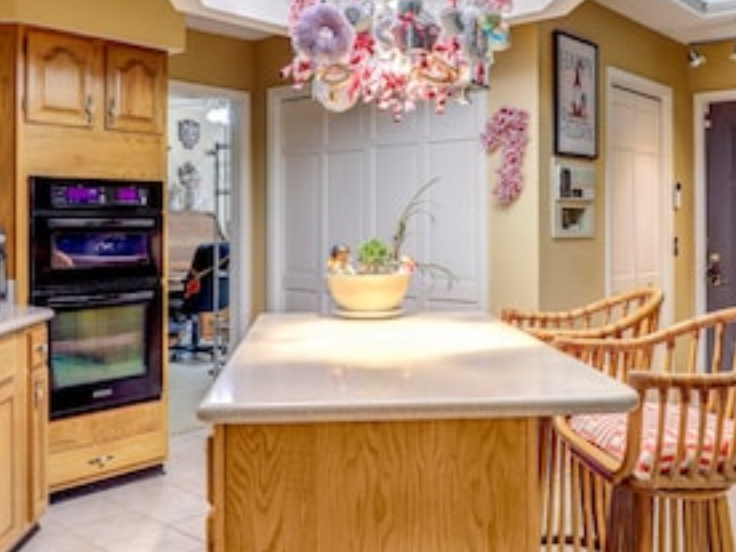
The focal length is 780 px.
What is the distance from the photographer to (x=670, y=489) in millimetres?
1851

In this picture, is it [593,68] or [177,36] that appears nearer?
[177,36]

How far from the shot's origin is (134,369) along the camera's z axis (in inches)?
151

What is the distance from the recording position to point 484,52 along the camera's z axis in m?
2.29

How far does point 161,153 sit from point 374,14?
6.70ft

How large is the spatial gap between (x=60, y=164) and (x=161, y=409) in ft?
4.37

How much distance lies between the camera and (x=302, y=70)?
225 centimetres

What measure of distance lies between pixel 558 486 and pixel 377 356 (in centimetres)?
105

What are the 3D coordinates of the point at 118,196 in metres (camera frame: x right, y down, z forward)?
(-1.19, -0.39, 3.69)

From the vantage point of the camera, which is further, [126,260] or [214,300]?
[214,300]

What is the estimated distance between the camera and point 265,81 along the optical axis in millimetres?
5219

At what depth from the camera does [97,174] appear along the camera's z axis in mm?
3623

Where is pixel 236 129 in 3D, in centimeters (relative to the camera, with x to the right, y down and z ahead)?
(-92, -102, 534)

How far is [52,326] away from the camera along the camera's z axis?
138 inches

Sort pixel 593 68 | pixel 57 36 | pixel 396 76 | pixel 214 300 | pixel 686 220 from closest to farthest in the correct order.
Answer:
pixel 396 76, pixel 57 36, pixel 593 68, pixel 686 220, pixel 214 300

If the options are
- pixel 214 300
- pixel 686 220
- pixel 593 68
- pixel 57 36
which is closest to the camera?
pixel 57 36

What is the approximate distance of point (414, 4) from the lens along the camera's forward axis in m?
2.14

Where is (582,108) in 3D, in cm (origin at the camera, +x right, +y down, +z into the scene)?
(119, -95, 435)

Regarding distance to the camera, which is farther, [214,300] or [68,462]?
[214,300]

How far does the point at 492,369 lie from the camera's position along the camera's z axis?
1813 millimetres

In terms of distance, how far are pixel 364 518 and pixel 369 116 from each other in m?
3.42

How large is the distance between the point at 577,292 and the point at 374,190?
131 centimetres

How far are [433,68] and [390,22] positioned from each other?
177mm
